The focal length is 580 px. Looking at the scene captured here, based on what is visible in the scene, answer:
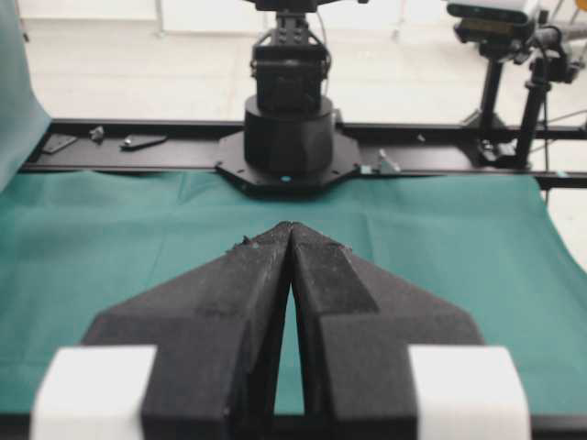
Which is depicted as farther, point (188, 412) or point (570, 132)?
point (570, 132)

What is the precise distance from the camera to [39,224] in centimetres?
58.4

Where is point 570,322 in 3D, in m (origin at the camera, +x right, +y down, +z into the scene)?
(0.252, 0.093, 0.509)

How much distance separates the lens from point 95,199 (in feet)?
2.063

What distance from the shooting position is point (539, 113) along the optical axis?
0.757 metres

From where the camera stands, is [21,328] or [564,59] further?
[564,59]

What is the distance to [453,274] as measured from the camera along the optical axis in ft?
1.801

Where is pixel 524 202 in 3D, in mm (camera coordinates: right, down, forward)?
(274, -16, 662)

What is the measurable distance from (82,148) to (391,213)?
0.395 meters

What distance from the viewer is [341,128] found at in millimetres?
800

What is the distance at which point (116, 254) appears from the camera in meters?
0.551

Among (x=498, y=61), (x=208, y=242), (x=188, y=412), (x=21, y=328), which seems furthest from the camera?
(x=498, y=61)

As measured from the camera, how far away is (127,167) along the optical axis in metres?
0.693

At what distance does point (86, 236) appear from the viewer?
571 millimetres

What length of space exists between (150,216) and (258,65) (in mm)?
194

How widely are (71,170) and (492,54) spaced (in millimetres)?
519

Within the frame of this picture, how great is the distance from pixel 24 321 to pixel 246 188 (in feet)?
0.901

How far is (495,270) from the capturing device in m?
0.558

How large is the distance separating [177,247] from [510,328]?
12.25 inches

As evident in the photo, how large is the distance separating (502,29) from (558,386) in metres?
0.400

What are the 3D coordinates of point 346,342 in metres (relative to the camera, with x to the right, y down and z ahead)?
(0.006, 0.013, 0.059)

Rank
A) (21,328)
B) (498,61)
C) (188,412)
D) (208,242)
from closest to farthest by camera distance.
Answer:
(188,412) < (21,328) < (208,242) < (498,61)

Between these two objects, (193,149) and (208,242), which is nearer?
(208,242)
